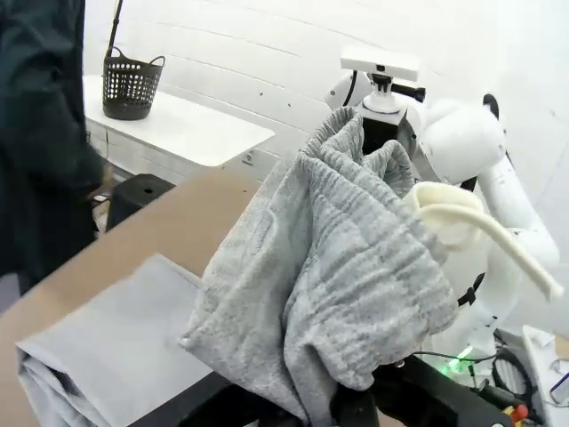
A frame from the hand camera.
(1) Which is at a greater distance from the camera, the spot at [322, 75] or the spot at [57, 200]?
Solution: spot at [322, 75]
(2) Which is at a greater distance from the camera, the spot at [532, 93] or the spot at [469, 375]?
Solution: spot at [532, 93]
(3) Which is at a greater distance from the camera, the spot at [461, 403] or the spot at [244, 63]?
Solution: spot at [244, 63]
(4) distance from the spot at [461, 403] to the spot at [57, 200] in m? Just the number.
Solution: 0.55
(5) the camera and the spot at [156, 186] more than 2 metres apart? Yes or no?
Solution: No
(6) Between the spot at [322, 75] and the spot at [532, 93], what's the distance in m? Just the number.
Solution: 1.22
